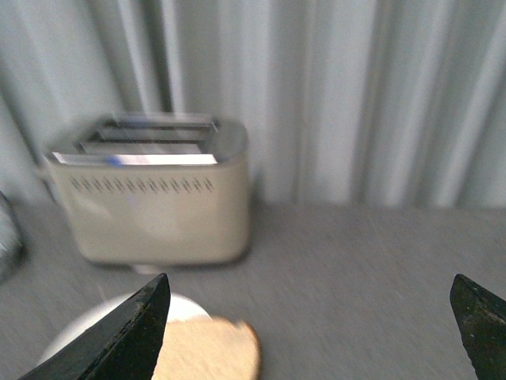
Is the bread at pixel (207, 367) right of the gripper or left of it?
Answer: Left, that's it.
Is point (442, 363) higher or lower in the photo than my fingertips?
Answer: In the photo, point (442, 363) appears lower than the fingertips.
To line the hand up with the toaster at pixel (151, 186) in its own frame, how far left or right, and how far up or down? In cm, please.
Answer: It's 16.0 cm left and 11.8 cm down.
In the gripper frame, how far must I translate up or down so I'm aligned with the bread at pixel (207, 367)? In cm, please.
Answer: It's 24.5 cm down.
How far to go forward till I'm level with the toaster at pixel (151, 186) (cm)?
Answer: Close to 29.6 cm.
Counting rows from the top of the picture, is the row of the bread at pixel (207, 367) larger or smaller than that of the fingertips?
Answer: The row number is larger for the bread at pixel (207, 367).
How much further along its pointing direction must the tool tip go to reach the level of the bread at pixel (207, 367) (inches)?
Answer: Approx. 5.6 in.
